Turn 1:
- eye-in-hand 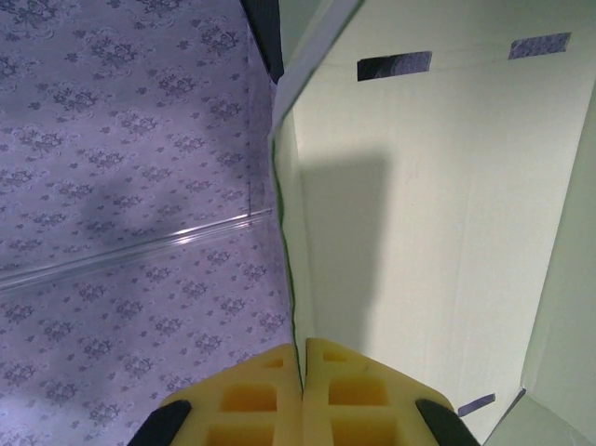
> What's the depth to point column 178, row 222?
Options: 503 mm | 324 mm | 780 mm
780 mm
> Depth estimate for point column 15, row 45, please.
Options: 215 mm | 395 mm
395 mm
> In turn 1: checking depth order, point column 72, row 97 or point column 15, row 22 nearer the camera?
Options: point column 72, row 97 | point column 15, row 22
point column 15, row 22
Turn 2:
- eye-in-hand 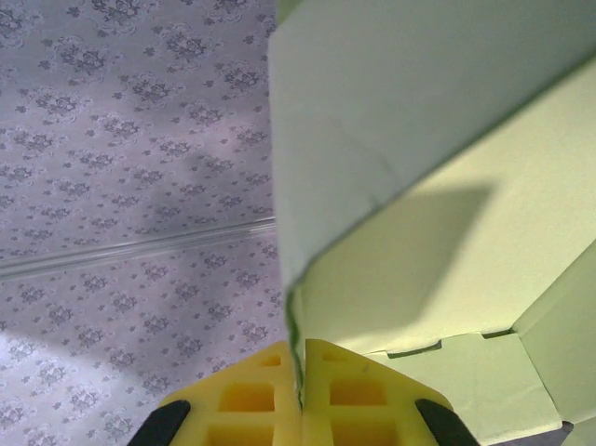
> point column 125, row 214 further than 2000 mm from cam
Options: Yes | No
No
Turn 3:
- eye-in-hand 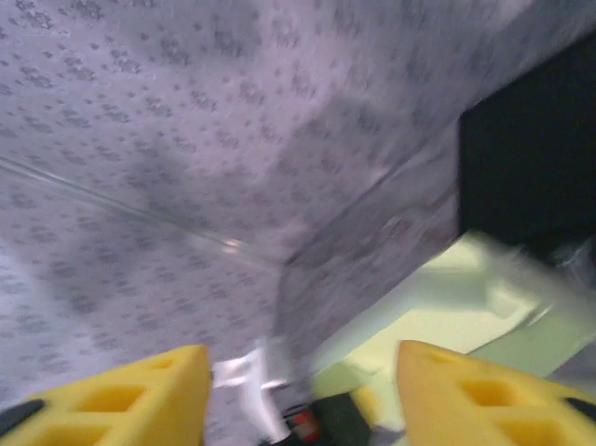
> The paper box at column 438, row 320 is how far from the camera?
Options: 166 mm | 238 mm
238 mm
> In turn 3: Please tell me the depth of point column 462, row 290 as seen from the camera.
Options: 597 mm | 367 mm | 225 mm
225 mm
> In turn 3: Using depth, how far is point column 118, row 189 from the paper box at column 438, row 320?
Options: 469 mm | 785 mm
785 mm
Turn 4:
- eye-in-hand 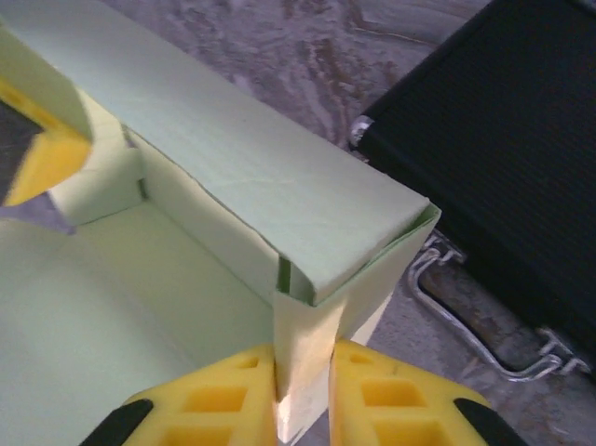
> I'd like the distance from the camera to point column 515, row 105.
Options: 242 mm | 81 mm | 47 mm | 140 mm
242 mm
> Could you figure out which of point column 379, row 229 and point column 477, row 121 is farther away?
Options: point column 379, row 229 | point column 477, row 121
point column 477, row 121
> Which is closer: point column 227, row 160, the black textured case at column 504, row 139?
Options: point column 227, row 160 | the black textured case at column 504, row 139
point column 227, row 160
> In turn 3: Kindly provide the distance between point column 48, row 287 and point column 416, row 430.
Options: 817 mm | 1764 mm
817 mm
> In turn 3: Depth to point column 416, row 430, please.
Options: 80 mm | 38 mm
80 mm
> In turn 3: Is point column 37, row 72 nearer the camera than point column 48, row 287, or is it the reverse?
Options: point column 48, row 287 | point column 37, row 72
point column 37, row 72
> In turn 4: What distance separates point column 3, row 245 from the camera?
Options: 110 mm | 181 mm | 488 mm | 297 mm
181 mm
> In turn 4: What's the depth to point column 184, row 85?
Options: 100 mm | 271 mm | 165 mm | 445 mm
100 mm
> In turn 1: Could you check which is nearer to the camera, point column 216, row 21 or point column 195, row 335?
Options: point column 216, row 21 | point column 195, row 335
point column 216, row 21
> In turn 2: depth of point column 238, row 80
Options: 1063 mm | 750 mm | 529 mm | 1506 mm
529 mm
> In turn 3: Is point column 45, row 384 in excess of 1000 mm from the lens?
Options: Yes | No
No
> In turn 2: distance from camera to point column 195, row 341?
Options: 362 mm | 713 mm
713 mm
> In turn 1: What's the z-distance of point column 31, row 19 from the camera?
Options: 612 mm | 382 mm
382 mm
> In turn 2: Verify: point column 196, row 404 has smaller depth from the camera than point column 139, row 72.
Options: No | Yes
Yes
